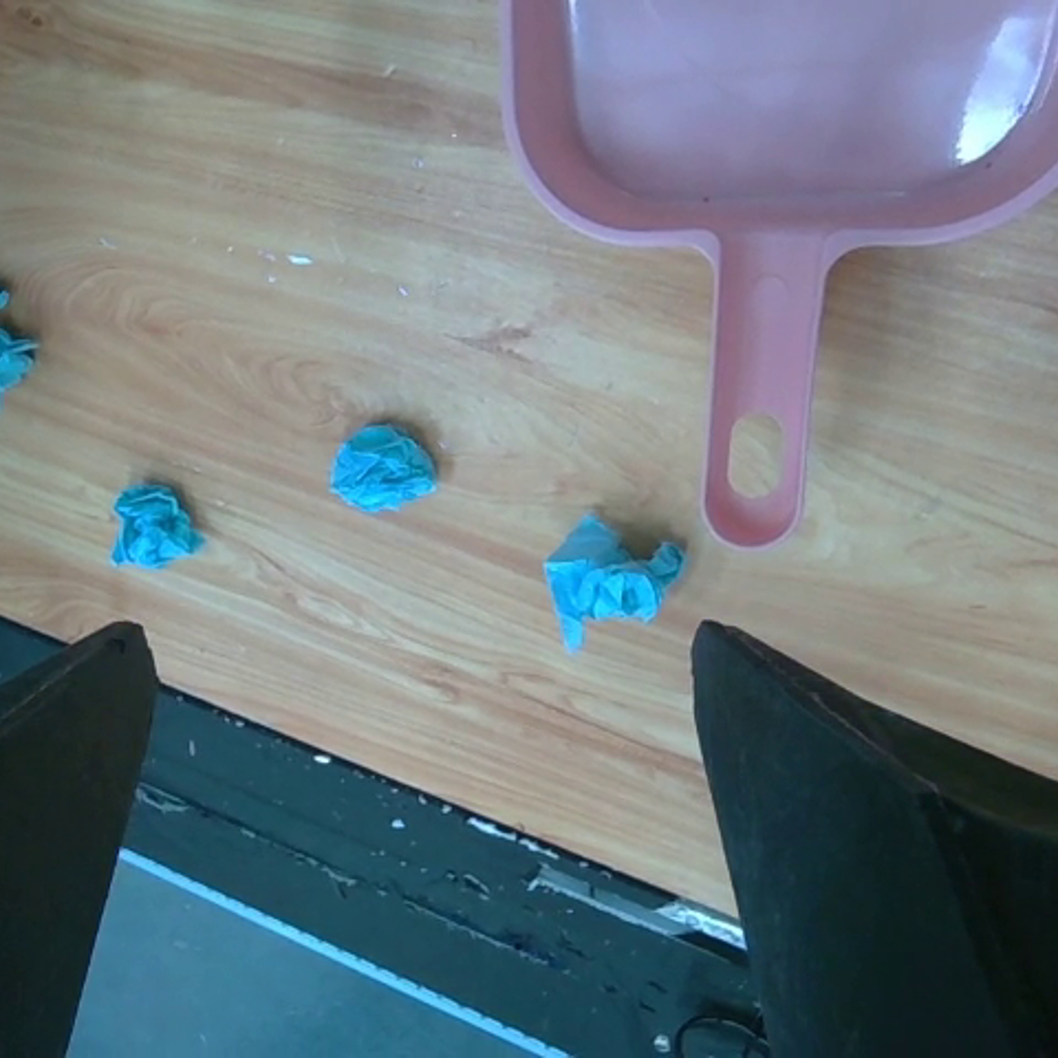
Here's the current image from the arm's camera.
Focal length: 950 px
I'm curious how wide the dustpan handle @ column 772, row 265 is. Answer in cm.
roughly 2.5 cm

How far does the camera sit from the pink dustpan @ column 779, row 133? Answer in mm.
Roughly 249 mm.

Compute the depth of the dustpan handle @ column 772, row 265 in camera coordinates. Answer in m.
It's roughly 0.235 m from the lens.

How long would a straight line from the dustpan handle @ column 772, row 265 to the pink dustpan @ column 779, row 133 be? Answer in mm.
I'd say 42 mm.

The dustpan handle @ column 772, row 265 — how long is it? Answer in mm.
Roughly 79 mm at its longest.

